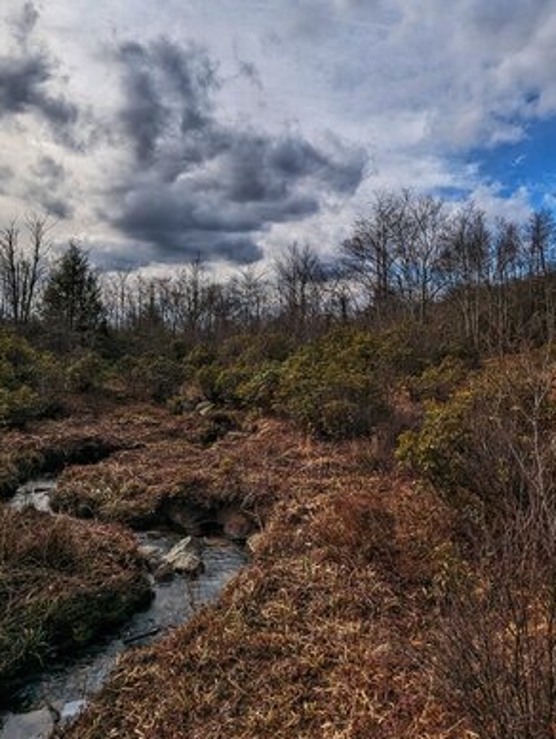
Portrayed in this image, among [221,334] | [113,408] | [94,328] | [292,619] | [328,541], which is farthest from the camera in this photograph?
[221,334]

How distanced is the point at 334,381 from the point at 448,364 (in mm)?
3806

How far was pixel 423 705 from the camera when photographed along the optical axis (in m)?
3.83

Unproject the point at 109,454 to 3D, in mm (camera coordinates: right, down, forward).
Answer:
(-3993, 1952, 12943)

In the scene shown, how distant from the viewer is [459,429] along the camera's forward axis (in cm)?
706

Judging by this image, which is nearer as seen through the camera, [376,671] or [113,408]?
[376,671]

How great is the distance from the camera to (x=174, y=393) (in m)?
19.6

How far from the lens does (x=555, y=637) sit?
10.0 feet

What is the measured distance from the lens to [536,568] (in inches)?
112

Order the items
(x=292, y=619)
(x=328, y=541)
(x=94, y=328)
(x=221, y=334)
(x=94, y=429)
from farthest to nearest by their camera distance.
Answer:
(x=221, y=334), (x=94, y=328), (x=94, y=429), (x=328, y=541), (x=292, y=619)

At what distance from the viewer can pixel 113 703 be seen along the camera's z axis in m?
4.25

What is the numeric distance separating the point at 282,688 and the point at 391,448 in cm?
589

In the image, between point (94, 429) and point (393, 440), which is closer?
point (393, 440)

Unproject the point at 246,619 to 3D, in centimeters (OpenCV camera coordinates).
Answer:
(-30, 222, 524)

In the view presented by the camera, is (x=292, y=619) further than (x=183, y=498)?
No

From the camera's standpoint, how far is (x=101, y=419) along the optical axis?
628 inches

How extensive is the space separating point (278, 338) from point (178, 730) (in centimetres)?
1882

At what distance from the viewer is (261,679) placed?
4.35m

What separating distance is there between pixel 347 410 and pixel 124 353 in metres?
16.8

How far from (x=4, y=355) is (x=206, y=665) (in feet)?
54.3

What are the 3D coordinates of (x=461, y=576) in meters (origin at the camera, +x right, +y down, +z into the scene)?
(1.46, 1.63, 4.76)

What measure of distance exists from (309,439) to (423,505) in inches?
190

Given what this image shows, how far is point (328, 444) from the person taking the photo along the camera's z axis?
1152 centimetres
